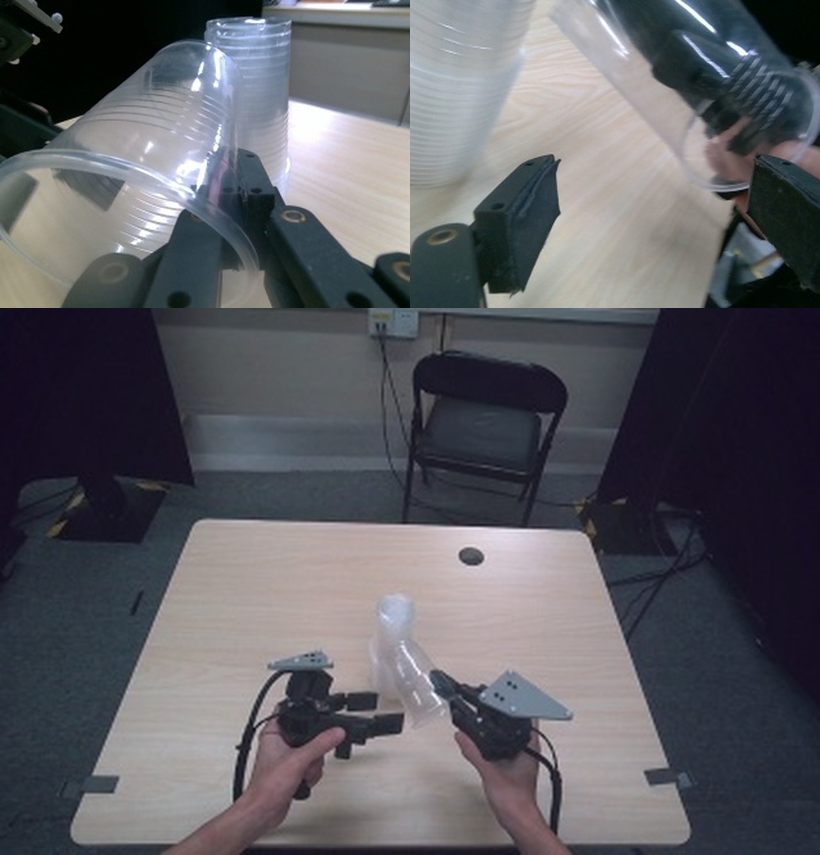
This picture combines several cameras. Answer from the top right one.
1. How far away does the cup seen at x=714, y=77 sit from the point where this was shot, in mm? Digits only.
126
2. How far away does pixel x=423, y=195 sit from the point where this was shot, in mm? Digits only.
170
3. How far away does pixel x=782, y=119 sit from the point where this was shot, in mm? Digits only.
126
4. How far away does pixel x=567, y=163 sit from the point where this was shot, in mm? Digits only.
252
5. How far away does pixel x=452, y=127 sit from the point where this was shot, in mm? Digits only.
143
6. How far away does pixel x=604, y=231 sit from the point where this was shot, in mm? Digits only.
230
